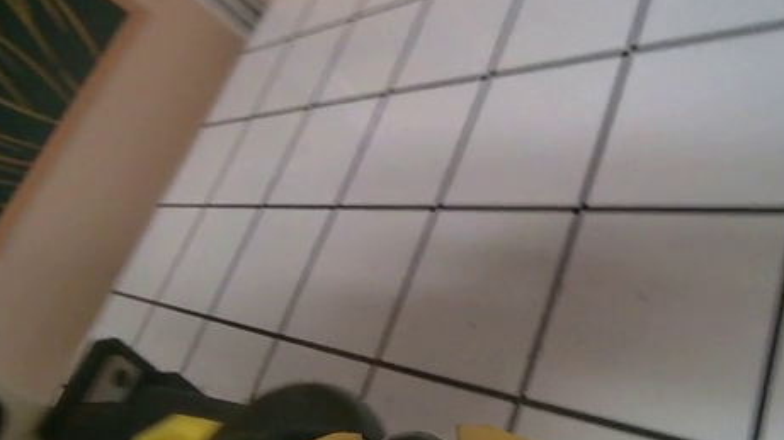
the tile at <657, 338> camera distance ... 27.8 centimetres
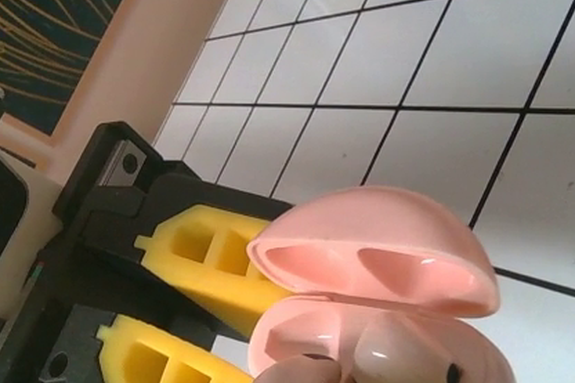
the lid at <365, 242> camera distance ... 9.1 centimetres
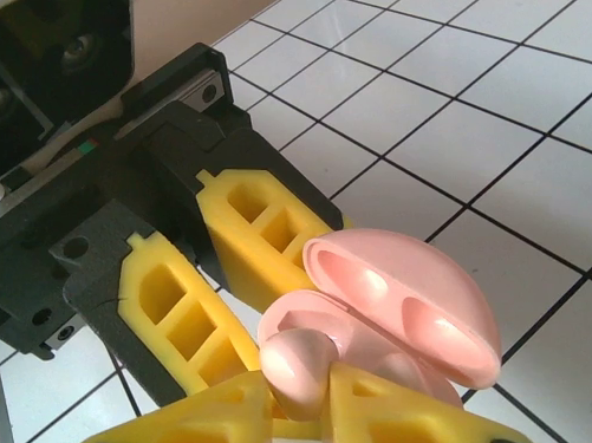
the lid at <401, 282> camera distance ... 9.4 centimetres
